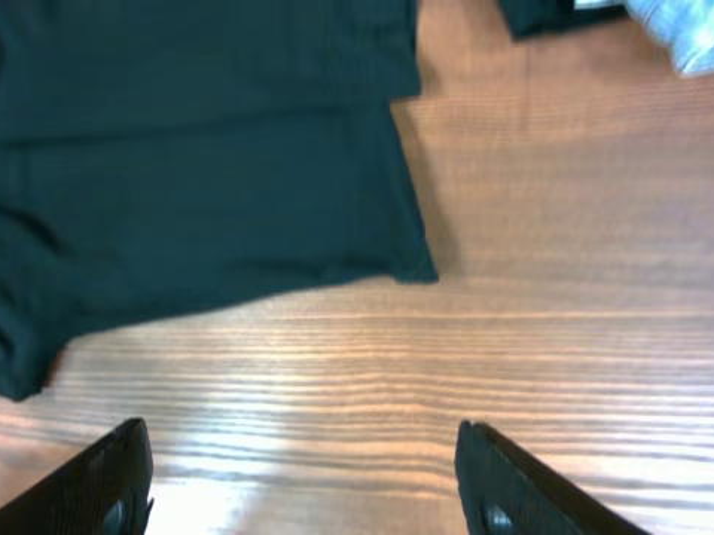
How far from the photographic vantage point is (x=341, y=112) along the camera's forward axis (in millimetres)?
362

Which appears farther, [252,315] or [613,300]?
[252,315]

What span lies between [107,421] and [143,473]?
0.404 metres

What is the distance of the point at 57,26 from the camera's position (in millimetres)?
393

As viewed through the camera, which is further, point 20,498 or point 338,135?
point 338,135

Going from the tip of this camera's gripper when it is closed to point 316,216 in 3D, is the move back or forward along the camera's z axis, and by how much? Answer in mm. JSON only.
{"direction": "forward", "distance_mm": 279}

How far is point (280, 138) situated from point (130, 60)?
0.488ft

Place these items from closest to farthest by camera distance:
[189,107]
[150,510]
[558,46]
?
[558,46] → [189,107] → [150,510]

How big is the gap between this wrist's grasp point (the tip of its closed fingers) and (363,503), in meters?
0.338

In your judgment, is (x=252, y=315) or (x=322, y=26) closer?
(x=322, y=26)

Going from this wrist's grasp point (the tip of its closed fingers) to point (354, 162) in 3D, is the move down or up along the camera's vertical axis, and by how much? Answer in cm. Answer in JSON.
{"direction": "up", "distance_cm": 11.4}

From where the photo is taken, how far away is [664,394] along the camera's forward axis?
0.349 meters

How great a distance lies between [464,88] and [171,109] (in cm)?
23.0

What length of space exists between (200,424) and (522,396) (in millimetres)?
266

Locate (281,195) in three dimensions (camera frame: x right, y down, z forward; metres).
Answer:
(-0.060, -0.057, 0.376)

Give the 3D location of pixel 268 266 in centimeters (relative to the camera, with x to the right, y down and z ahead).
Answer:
(-7.2, -0.1, 38.4)

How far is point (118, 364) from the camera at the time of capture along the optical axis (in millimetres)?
419

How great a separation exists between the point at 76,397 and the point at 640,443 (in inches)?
18.41

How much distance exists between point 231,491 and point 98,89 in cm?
36.6

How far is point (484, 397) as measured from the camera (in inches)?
14.53

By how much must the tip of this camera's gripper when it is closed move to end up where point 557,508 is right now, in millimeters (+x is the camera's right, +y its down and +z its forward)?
(34, -4, -31)

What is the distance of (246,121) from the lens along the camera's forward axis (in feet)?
1.230

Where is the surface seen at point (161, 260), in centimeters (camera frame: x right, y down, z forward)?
(-16.8, -0.6, 40.0)

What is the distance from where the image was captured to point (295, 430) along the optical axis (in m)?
0.397

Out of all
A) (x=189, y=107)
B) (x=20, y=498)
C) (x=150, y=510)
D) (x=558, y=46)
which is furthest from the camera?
(x=150, y=510)

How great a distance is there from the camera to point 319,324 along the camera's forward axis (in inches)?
15.11

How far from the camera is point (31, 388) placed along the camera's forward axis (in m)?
0.422
